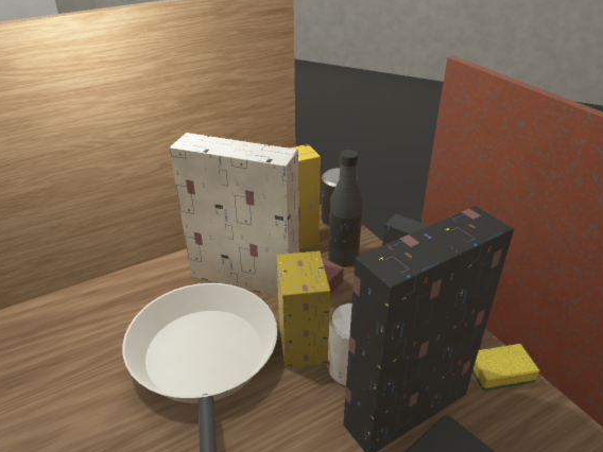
how far the box @ (419, 324) from the pan @ (201, 352)
A rough figure will do. Tell me briefly.
Answer: Around 398 mm, point to point.
What is the depth value of the box @ (419, 324)? A rough figure will do. Tell me briefly.
Answer: Roughly 589 mm from the viewpoint.
The spot at pixel (495, 242) and the pan @ (201, 352): how much farther off is the second one? A rough figure will do. Tell me briefly.
Answer: Roughly 247 mm.
Guess how far the spot at pixel (209, 435) is from the lens. A rough figure will do. Tell me briefly.
Answer: Close to 659 mm.
I need the actual distance from the spot at pixel (209, 435) to the spot at pixel (432, 435), not the on-screen one. A rough figure will do. Tell me briefly.
Answer: Estimated: 300 mm.
what is distance of the spot at pixel (290, 361) to the camera
A rough figure will do. Tell me briefly.
Answer: Roughly 810 mm from the viewpoint.
camera to the spot at pixel (432, 435) distance pls
A rough figure will do. Tell me briefly.
Answer: I'd say 709 mm.
